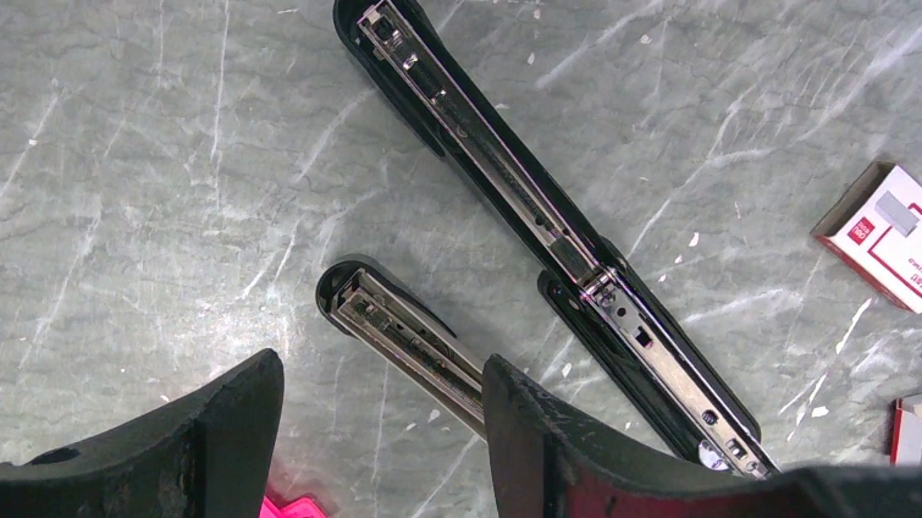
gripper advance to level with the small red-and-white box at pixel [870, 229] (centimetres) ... 9.0
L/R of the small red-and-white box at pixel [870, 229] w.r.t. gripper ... right
